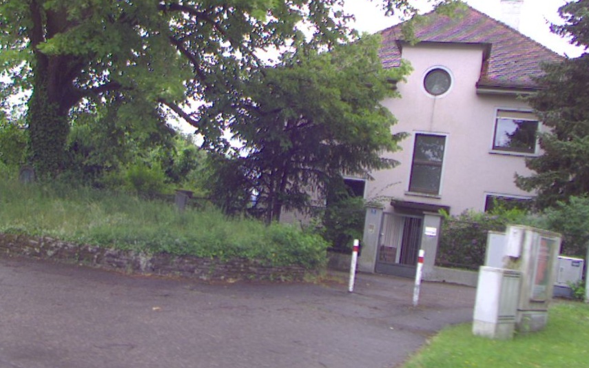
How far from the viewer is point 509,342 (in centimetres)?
900

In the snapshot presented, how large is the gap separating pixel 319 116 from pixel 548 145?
859cm

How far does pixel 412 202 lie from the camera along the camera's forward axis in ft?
82.1

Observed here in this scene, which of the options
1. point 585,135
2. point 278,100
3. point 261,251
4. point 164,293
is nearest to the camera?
point 164,293

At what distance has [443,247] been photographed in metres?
20.0

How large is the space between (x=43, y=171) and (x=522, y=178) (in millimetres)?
14059

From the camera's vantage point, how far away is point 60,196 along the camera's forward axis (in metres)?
14.9

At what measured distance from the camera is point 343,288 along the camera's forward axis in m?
13.0

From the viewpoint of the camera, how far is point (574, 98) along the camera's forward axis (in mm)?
21524

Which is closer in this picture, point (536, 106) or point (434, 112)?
point (536, 106)

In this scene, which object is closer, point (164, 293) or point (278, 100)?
point (164, 293)

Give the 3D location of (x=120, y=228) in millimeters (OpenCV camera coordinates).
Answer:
(-3339, 817, 12650)

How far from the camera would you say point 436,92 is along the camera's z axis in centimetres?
2646

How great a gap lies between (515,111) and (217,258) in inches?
664

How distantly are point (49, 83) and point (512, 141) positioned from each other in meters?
16.7

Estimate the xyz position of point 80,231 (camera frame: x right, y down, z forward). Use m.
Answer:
(-3.92, 0.83, 12.05)

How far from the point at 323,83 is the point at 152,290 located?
10183 mm

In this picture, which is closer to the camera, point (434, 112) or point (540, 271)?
point (540, 271)

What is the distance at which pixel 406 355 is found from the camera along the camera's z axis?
7.84m

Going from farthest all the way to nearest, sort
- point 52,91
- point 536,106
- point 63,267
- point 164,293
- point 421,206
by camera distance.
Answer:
point 421,206 → point 536,106 → point 52,91 → point 63,267 → point 164,293

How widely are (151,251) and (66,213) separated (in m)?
2.40

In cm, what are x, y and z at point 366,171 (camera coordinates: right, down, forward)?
(219, -36, 2206)

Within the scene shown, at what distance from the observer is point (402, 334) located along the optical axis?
9.20 meters
